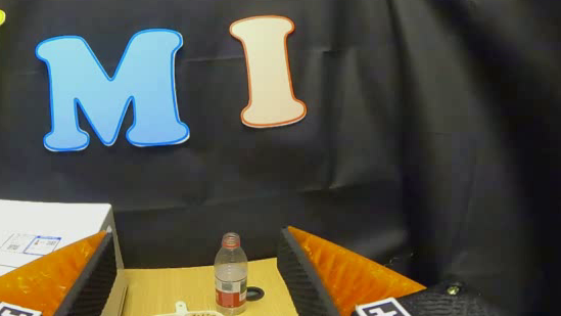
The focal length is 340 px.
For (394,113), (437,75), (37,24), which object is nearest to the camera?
(37,24)

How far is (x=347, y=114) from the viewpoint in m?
0.824

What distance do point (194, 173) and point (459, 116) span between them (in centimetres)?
65.5

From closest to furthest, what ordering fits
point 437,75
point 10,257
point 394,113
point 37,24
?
1. point 10,257
2. point 37,24
3. point 437,75
4. point 394,113

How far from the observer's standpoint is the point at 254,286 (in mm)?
673

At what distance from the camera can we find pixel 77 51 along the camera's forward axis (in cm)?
58.2

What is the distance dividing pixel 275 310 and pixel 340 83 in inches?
24.21

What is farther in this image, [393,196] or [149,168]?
[393,196]

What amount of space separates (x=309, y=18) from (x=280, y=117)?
0.296 m

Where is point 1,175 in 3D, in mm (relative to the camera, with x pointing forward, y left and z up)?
(561, 632, -84)

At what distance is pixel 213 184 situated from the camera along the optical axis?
759mm

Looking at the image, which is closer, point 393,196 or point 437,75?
point 437,75

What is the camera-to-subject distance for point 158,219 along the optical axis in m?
0.726

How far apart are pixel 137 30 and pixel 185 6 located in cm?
13.2

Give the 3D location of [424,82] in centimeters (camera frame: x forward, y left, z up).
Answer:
(75.3, -37.4, 19.0)

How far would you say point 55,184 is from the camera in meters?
0.625

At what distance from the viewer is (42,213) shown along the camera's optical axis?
1.532 feet

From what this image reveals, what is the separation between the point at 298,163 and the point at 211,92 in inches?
11.57

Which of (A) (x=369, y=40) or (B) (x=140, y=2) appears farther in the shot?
(A) (x=369, y=40)

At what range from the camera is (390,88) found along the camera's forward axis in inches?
32.31

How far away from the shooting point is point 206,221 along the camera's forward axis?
2.516ft

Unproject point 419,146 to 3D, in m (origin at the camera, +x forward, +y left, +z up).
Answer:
(0.801, -0.364, 0.016)

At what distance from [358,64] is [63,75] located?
2.380ft
